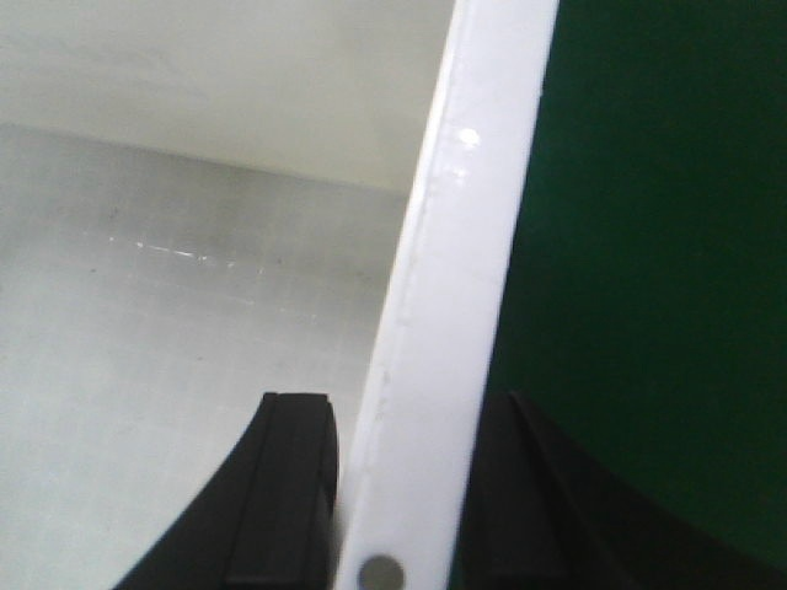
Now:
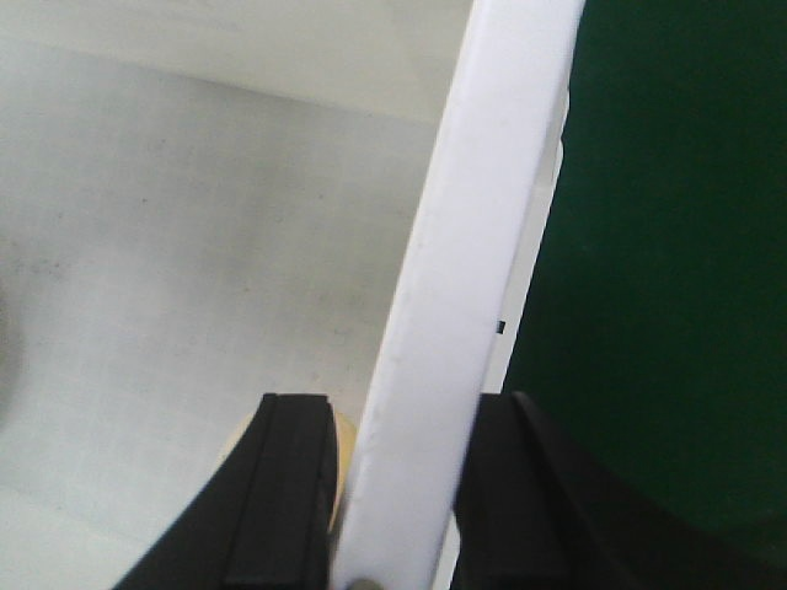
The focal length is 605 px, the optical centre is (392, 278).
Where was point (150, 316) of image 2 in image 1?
[102, 391]
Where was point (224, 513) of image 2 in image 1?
on the gripper
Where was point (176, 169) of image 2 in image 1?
[127, 235]
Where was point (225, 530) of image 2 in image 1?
on the gripper
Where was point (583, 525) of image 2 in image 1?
on the gripper
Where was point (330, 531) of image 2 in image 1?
on the gripper
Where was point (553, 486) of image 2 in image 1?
on the gripper
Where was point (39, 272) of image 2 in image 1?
out of view
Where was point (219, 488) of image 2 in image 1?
on the gripper
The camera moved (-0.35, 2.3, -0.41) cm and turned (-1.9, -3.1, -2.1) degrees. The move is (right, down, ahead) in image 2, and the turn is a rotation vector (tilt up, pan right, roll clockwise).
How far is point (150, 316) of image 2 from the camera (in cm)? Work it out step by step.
In image 1: (102, 391)
Lens distortion: small
Corrected for the turn = (102, 391) rotated by (1.9, 3.1, 2.1) degrees = (139, 358)
Parallax in y = 358 - 316 = 42 px
Pixels from centre = 358 - 278 = 80 px
Depth = (focal length * move down - pixels from centre * move ahead) / parallax = (605 * 2.3 - 80 * (-0.41)) / 42 = (1391.5 - (-32.8)) / 42 = 1424.3 / 42 = 33.9 cm
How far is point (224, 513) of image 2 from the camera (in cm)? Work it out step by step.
In image 1: it moves with the camera, so can't triangulate
Depth ~ 8.0 cm
